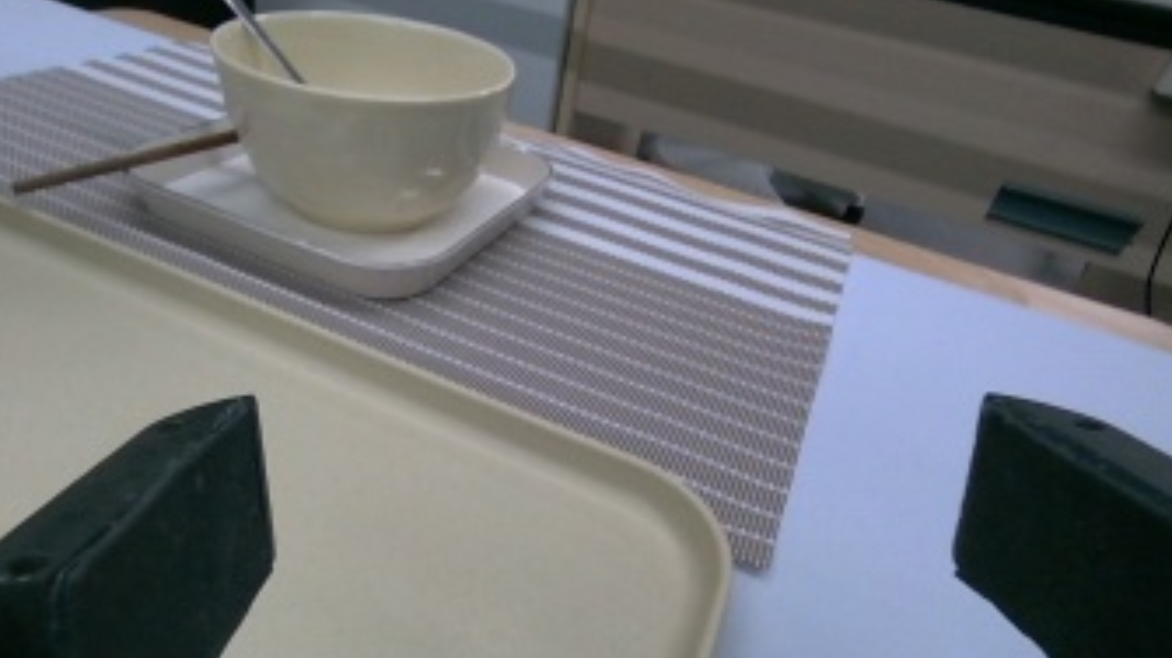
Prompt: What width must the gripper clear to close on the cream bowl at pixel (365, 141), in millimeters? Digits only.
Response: 102

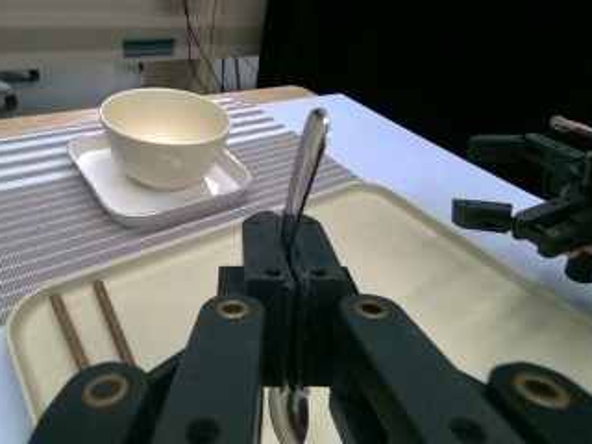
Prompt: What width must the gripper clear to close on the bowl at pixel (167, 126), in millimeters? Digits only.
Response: 104

